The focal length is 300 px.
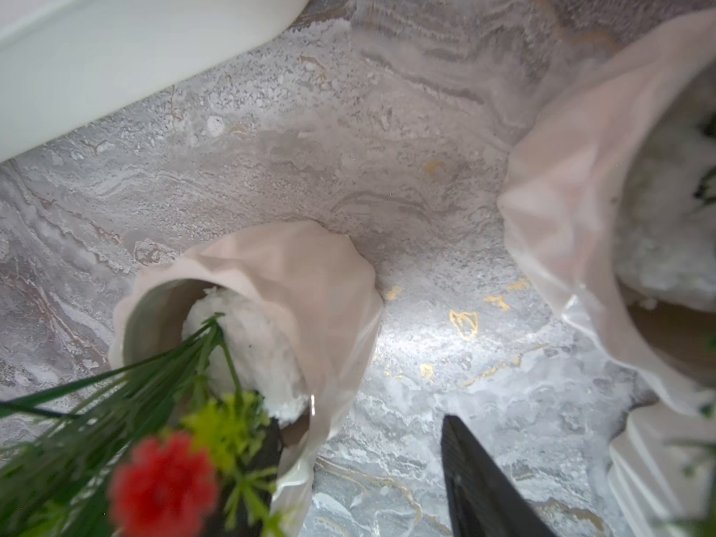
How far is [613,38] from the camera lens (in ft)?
0.380

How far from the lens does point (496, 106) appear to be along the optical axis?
0.428 feet

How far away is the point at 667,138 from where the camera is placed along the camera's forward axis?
0.070 metres

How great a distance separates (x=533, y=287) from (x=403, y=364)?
76 millimetres

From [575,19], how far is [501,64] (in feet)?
0.094

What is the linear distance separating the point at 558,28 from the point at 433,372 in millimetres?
156

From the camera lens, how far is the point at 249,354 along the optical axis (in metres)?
0.110

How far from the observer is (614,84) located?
7.0 centimetres

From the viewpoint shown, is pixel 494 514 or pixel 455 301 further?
pixel 455 301

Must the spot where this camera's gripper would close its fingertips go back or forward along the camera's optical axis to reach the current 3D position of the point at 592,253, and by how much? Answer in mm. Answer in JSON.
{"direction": "back", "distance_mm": 32}

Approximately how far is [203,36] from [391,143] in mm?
87

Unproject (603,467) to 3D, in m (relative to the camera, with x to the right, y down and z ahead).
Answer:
(0.127, 0.096, 0.157)

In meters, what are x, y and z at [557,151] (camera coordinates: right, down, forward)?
(0.053, -0.029, 0.080)

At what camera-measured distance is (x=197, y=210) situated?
18.0cm

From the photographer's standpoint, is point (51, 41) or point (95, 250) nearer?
point (51, 41)

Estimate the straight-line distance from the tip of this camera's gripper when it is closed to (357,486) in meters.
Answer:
0.134

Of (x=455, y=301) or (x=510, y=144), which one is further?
(x=455, y=301)

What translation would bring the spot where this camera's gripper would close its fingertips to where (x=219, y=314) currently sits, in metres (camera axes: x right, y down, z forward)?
(-0.051, -0.033, 0.015)

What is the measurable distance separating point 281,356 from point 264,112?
118 mm

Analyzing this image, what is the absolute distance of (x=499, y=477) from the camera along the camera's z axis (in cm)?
7.0

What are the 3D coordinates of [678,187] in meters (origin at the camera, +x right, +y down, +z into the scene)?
(0.075, -0.018, 0.071)

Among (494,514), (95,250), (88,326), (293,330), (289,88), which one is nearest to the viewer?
(494,514)

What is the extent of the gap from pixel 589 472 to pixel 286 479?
0.160m

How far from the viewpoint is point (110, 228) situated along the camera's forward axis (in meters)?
0.199

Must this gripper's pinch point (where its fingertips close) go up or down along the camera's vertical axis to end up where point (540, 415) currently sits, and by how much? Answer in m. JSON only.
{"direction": "down", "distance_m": 0.022}

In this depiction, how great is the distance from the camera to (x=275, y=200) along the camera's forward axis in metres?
0.166

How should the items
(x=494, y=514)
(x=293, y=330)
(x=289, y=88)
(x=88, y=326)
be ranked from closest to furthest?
(x=494, y=514)
(x=293, y=330)
(x=289, y=88)
(x=88, y=326)
